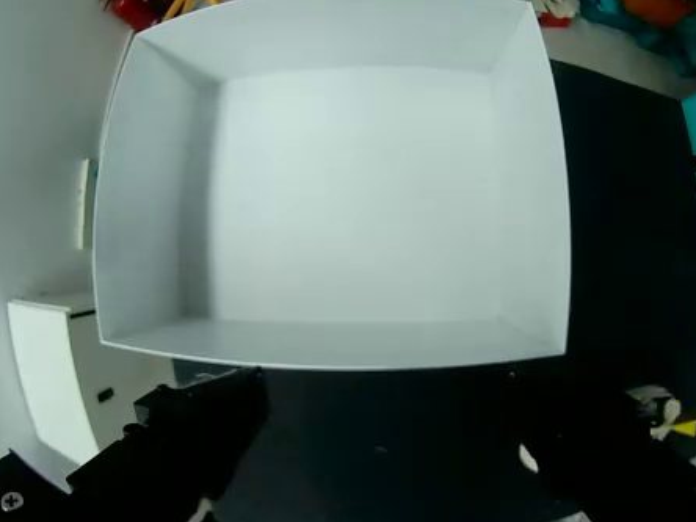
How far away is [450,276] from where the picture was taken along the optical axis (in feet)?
1.101

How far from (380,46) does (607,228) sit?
344 millimetres

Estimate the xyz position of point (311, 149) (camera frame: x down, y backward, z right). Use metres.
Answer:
(-0.121, -0.347, -0.042)

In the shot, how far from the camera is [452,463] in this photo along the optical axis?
340 mm

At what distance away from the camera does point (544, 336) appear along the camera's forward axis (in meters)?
0.222

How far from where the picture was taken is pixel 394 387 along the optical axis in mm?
345

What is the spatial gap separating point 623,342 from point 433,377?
267 mm

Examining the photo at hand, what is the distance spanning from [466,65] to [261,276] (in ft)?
1.093

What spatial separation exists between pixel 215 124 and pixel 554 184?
36.6cm

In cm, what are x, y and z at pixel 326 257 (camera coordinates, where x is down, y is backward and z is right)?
(-0.3, -34.8, -2.2)

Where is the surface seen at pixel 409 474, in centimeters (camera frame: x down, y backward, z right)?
(26.6, -34.6, 7.0)

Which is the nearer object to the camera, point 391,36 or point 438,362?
point 438,362

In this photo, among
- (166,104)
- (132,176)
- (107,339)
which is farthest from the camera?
(166,104)

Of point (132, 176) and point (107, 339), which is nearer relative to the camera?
point (107, 339)

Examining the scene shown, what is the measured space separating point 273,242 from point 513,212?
0.815ft

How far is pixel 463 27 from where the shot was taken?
243mm

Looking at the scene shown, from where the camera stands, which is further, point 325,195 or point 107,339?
point 325,195

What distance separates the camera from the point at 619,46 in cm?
95.4

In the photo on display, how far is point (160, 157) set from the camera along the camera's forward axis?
0.314 meters

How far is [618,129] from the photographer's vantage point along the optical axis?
30.9 centimetres

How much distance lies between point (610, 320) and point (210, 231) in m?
0.502

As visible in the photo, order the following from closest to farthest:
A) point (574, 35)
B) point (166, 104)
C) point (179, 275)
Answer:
point (166, 104), point (179, 275), point (574, 35)

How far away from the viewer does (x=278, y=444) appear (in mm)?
361
